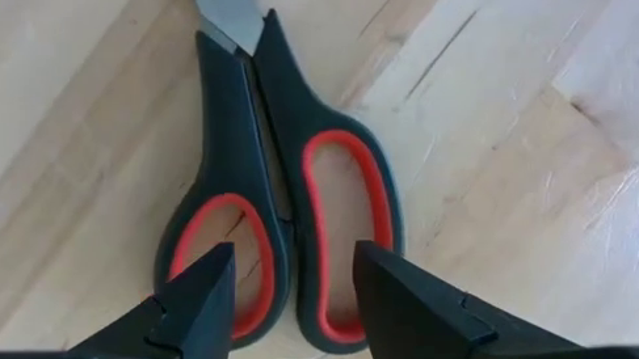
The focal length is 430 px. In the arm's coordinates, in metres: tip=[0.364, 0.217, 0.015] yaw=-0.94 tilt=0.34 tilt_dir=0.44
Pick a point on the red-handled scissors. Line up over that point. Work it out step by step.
Red-handled scissors: pixel (234, 148)
Going straight down, the gripper lands at: (295, 252)
Gap right in the picture ≈ -0.019 m
Gap up in the picture ≈ 0.030 m
Picture right, in the arm's axes = (cos(yaw), sin(yaw)) = (cos(-0.94), sin(-0.94)) = (0.590, -0.808)
Picture up, in the arm's axes = (-sin(yaw), cos(yaw)) = (0.808, 0.590)
Move = gap right · picture right + gap up · picture up = -0.019 · (0.590, -0.808) + 0.030 · (0.808, 0.590) = (0.013, 0.033) m
Goal = tip + move = (0.364, 0.217) + (0.013, 0.033) = (0.377, 0.250) m
Length of the move = √(0.013² + 0.033²) = 0.035 m
Lined up before the move (within 0.02 m)? 0.035 ≥ 0.02, so no
